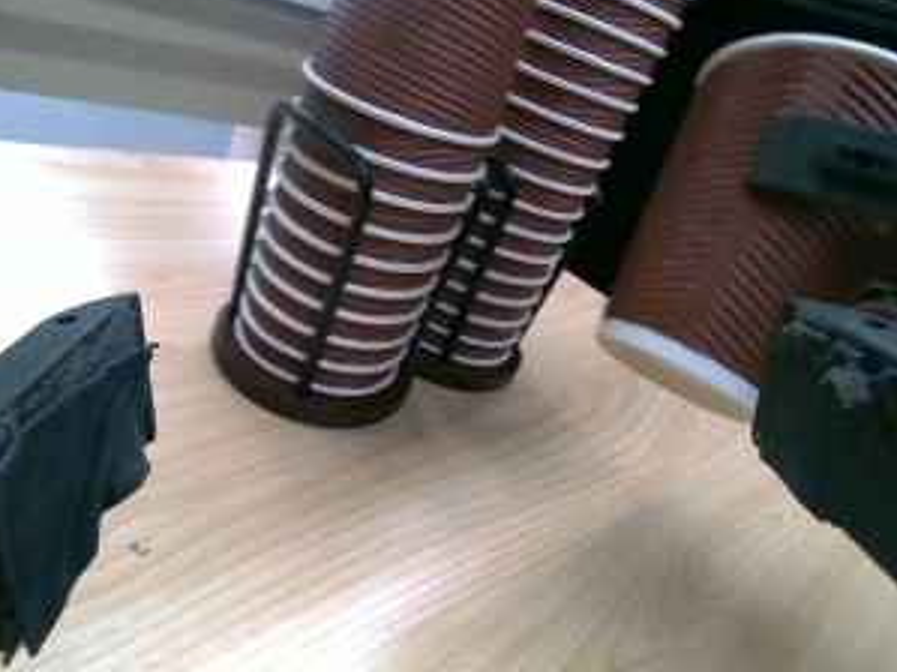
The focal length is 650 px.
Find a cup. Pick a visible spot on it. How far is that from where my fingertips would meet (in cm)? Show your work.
Where the fingertips would meet: pixel (442, 355), depth ≈ 11.4 cm
Cup: pixel (733, 250), depth ≈ 20.6 cm
Ahead = object depth - fingertip depth = 20.6 - 11.4 = 9.2 cm
Right of the fingertips ≈ 10.0 cm
Down from the fingertips ≈ -2.7 cm
Distance = √(ahead² + right² + down²) = √(9.2² + 10.0² + (-2.7)²) = 13.9 cm
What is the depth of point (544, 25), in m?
0.303
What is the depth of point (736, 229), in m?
0.206
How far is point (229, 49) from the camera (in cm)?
170.3
